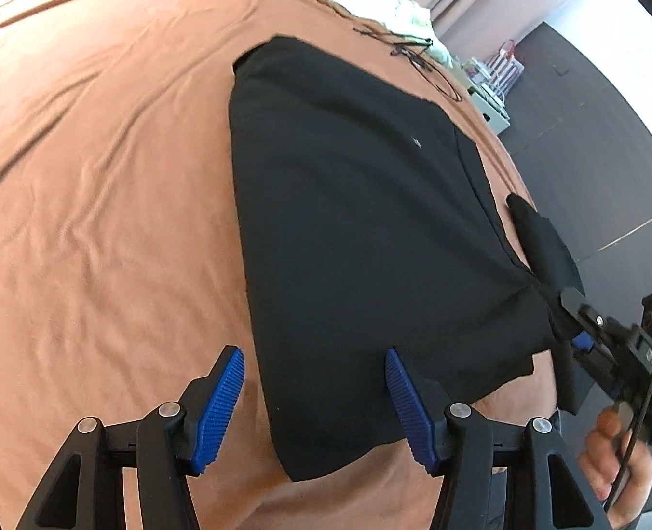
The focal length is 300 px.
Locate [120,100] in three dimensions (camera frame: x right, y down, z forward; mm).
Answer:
(-173, -143, 179)

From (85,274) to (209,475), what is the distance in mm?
131

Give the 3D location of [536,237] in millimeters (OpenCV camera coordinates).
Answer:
(371, -50, 423)

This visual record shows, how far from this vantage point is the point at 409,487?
0.168 metres

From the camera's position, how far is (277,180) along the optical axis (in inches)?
6.82

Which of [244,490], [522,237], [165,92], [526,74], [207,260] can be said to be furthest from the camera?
[526,74]

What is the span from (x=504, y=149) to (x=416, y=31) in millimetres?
513

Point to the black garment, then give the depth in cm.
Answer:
(359, 229), 17.7 cm

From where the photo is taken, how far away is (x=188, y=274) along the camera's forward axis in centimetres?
16.3

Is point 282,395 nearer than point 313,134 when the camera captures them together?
Yes

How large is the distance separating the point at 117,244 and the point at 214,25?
35.3cm

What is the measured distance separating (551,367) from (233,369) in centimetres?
51.2

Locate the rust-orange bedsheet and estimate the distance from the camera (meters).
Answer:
[84,180], 0.144 meters

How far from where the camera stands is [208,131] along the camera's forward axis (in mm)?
212

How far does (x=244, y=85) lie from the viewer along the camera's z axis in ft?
0.714

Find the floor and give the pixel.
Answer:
(600, 142)

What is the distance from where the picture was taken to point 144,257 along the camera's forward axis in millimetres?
152

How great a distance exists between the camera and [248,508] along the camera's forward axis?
0.114 m

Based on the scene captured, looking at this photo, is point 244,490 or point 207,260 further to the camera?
point 207,260

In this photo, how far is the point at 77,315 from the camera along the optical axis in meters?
0.118
